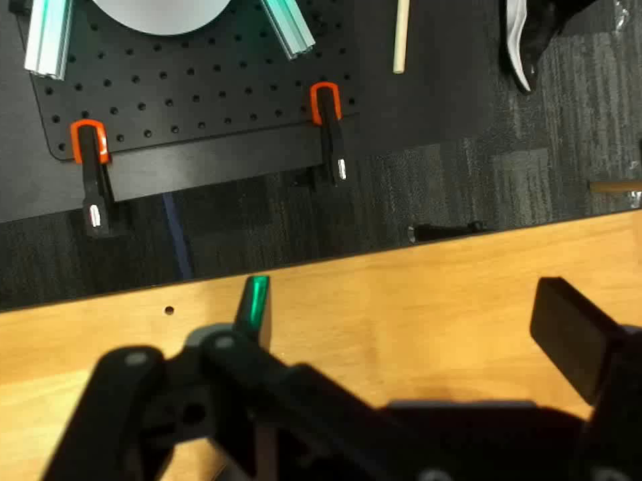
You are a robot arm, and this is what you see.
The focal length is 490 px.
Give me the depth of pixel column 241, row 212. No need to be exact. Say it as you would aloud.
One thousand four hundred eighteen millimetres.
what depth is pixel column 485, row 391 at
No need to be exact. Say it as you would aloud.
Five hundred fifty-seven millimetres.
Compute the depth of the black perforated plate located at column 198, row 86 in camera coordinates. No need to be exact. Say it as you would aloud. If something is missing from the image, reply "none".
Four hundred seventy-four millimetres.
